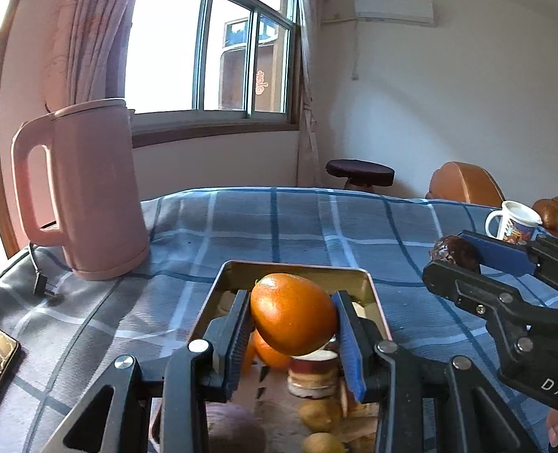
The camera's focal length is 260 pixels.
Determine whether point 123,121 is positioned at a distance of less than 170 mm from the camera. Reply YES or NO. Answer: NO.
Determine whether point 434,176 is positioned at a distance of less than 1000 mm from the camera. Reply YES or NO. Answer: NO.
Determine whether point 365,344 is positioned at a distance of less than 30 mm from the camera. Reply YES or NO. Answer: NO.
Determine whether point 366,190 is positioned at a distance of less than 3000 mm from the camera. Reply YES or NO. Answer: YES.
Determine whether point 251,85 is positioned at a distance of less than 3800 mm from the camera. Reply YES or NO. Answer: YES.
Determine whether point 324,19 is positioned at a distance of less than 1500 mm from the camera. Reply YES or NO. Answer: NO.
